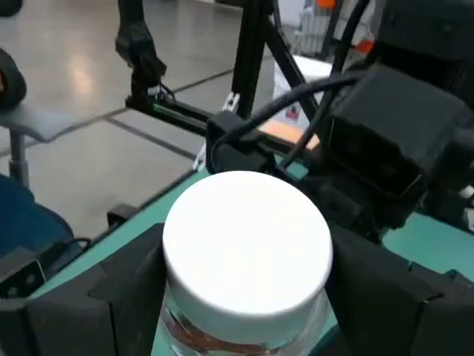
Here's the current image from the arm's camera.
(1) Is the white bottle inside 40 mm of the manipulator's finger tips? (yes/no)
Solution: Yes.
